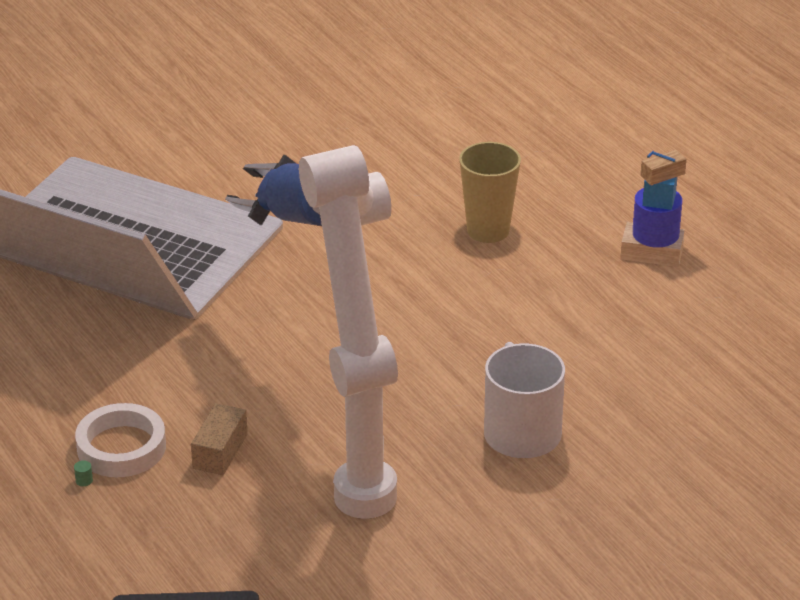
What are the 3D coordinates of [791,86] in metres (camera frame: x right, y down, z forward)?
(0.555, -0.303, 3.233)

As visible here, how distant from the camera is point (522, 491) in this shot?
256.0 centimetres

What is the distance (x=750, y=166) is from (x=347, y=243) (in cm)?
88.7

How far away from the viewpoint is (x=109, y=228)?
264.2 centimetres

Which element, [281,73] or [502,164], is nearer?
[502,164]

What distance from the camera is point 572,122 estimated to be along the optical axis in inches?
124.45

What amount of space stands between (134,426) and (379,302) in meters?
0.369

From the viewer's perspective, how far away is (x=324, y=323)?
110.41 inches

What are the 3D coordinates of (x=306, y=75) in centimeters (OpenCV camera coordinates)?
(-13.4, -32.1, 326.1)

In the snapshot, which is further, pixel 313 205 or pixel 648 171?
pixel 648 171

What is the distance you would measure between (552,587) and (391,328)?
1.579 feet

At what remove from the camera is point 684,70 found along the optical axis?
10.722 feet

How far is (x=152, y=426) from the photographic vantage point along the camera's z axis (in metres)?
2.619

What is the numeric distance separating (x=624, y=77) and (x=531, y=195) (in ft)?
1.076

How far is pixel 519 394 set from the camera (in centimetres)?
254.8

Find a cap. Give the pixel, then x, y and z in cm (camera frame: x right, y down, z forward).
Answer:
(83, 473), at (-35.5, 19.4, 255.7)

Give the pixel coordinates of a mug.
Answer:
(523,400)

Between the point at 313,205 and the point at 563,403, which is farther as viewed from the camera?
the point at 563,403

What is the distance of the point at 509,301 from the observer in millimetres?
2838
